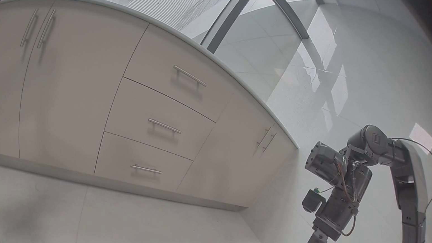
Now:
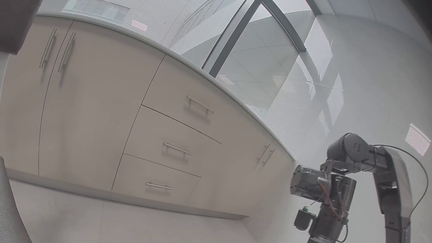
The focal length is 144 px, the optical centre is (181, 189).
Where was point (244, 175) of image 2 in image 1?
[243, 161]
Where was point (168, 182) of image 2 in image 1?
[156, 166]
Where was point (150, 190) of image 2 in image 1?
[137, 174]
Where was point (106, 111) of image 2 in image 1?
[85, 86]
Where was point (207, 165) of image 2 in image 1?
[200, 147]
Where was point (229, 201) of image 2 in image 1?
[226, 189]
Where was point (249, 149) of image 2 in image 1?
[248, 131]
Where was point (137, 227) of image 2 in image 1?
[122, 215]
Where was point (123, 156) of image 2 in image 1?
[105, 134]
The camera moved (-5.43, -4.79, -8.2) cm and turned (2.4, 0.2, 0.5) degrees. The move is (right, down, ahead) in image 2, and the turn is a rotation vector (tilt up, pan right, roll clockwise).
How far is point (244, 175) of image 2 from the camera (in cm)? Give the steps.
Same point in image 1: (243, 161)
Lens distortion: small
With the camera's turn undone = (243, 161) rotated by (-2.4, -0.2, -0.5) degrees = (242, 167)
Parallax in y = 167 − 175 = -8 px, too small to triangulate
Estimated depth ≈ 95.5 cm
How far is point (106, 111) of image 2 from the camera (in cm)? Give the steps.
Same point in image 1: (85, 86)
Lens distortion: too large to triangulate
Estimated depth ≈ 48.2 cm
